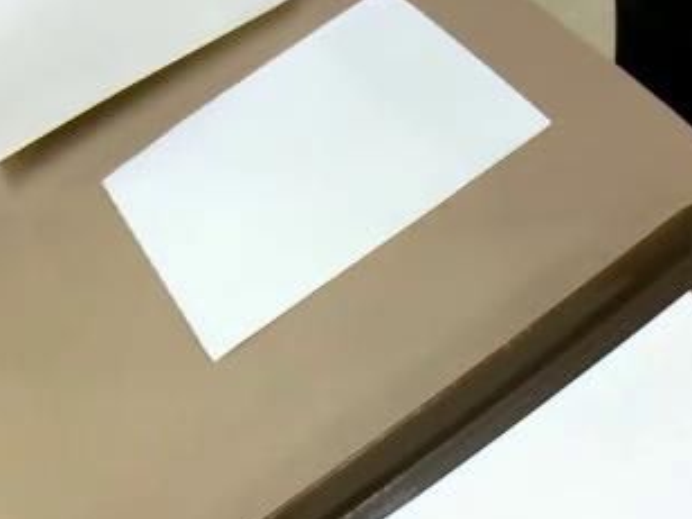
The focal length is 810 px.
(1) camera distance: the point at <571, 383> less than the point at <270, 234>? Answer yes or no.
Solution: yes
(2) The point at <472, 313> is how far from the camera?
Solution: 522 millimetres
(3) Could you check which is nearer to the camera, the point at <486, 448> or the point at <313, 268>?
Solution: the point at <486, 448>
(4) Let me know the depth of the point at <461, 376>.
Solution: 479 millimetres
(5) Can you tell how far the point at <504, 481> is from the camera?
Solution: 458 millimetres
